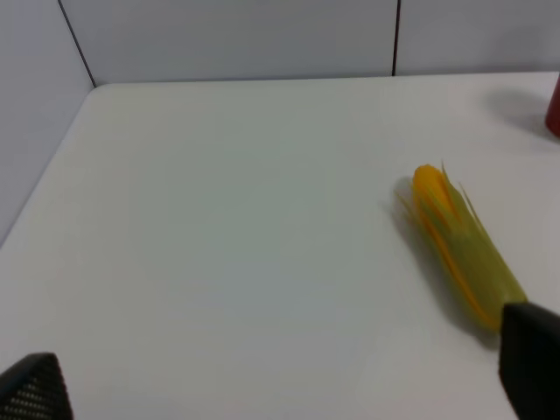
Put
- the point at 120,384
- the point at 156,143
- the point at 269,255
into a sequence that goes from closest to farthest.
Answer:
1. the point at 120,384
2. the point at 269,255
3. the point at 156,143

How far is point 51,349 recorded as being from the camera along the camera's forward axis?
43.6 cm

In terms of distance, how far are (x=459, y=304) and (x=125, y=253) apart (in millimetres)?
308

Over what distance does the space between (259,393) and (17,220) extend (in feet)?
1.06

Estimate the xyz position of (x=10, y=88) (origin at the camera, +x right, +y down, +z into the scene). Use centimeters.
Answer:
(-28.0, -12.7, 54.6)

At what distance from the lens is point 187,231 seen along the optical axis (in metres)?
0.53

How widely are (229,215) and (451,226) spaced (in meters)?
0.21

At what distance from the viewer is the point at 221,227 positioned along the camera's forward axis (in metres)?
0.53

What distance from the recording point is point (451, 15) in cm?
65.8

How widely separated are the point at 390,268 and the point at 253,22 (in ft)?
1.21

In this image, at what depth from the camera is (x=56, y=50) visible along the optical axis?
2.103 feet

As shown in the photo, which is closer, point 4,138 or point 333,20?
point 4,138

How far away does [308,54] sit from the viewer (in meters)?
0.70

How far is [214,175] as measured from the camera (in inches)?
23.00

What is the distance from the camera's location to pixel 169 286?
47.8cm

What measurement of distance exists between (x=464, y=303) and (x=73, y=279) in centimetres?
34.5

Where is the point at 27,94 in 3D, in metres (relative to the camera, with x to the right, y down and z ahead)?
(-0.277, -0.128, 0.576)

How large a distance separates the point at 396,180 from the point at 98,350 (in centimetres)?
33.6

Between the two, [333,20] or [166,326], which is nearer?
[166,326]

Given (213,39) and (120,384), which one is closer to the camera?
(120,384)

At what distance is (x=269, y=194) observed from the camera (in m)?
0.56

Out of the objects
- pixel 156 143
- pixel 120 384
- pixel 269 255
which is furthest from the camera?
pixel 156 143

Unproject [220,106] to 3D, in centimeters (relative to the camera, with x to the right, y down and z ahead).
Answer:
(-8.3, -13.7, 68.1)
